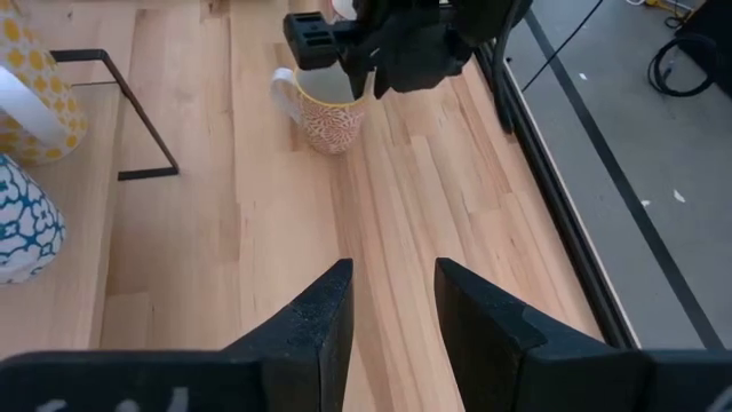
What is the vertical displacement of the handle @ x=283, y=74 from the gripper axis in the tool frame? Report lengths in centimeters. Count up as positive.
5.1
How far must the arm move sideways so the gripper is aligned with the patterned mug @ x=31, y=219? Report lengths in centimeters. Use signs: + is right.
-20.6
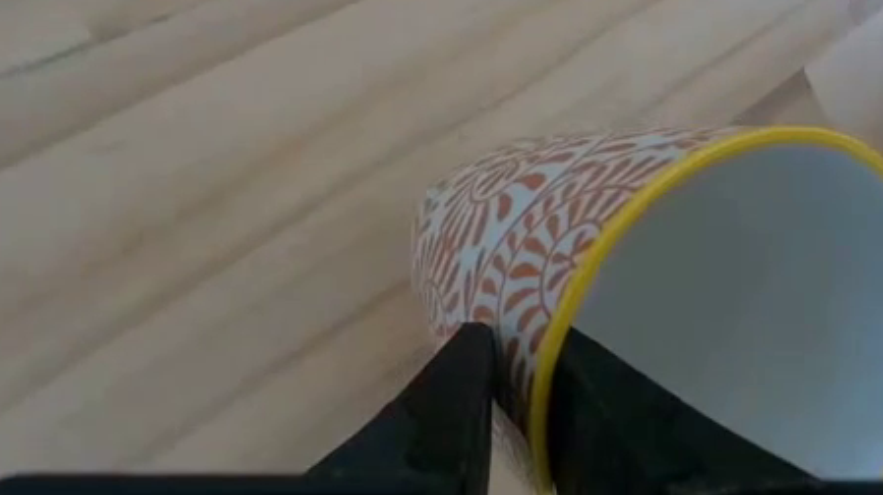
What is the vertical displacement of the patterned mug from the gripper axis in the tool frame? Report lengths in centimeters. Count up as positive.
0.8
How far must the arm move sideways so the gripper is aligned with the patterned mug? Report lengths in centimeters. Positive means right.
4.7
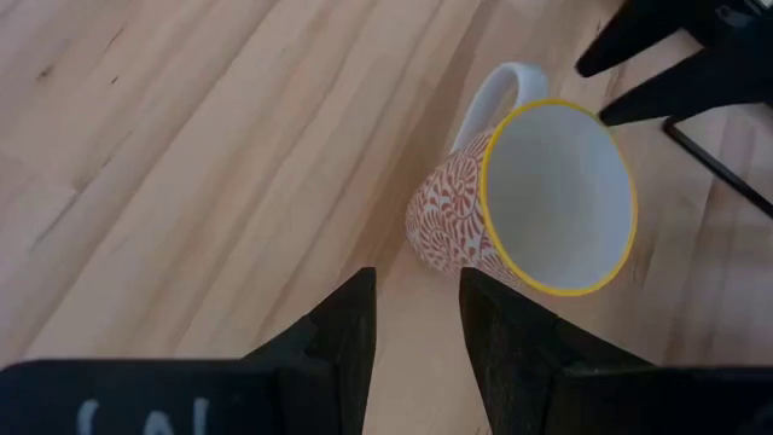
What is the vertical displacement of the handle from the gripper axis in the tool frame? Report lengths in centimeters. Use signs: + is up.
6.0
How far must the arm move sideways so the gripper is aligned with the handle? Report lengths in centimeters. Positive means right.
5.0
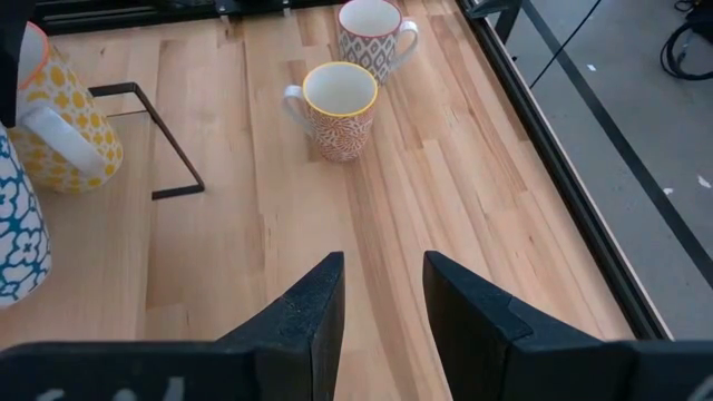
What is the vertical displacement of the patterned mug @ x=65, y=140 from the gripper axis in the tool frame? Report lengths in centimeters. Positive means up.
1.6
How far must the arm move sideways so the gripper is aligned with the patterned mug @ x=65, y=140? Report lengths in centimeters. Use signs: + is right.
-18.3
